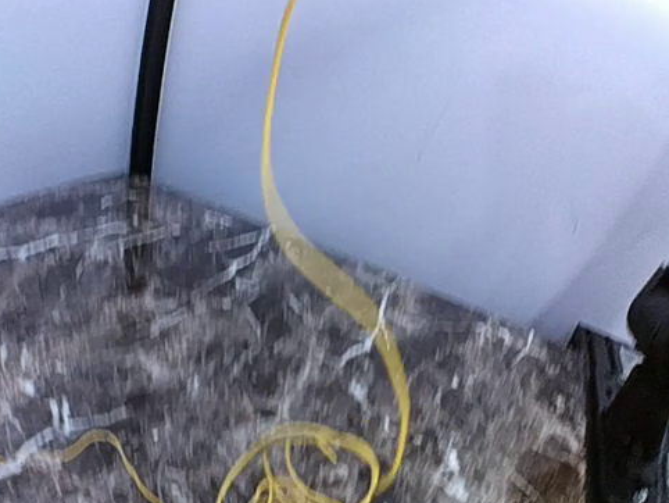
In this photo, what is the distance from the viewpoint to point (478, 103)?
0.54 metres

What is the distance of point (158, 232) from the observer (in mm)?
531

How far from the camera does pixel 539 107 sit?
20.17 inches

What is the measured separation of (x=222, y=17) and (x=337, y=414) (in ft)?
1.94

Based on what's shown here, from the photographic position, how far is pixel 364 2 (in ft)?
1.83

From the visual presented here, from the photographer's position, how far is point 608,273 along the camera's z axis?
1.732ft

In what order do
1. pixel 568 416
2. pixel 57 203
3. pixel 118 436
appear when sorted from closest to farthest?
1. pixel 118 436
2. pixel 568 416
3. pixel 57 203

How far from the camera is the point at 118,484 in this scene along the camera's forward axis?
0.23 metres

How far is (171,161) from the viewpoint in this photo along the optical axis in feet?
2.48

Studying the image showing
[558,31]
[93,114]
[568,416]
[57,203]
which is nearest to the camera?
[568,416]

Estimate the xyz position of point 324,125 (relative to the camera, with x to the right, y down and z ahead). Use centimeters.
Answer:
(-1.3, -17.0, 63.1)

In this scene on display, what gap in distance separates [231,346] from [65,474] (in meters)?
0.17

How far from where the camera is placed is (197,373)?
0.33 metres

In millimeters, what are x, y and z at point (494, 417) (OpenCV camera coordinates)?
(132, 134, 359)

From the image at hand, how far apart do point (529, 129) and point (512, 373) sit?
285 millimetres

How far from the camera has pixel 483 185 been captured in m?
0.57

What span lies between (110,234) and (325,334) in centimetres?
27.7

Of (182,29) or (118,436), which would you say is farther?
(182,29)

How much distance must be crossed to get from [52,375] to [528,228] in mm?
528

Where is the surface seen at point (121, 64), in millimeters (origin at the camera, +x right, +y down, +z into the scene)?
(-330, -297, 659)

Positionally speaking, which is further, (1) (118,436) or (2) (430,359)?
(2) (430,359)

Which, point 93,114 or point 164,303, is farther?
point 93,114

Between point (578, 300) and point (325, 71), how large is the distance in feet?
1.46
